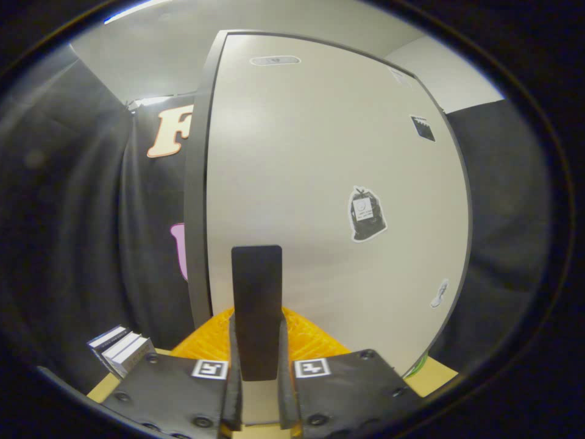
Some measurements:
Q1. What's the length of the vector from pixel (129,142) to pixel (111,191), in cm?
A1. 29.0 centimetres

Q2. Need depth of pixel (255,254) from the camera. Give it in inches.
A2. 4.3 inches

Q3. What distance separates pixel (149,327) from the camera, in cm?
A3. 56.3 centimetres

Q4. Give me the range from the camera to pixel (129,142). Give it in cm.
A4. 63.0 centimetres

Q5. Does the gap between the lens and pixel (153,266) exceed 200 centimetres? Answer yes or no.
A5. No

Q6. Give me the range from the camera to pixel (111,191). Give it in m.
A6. 0.564 metres

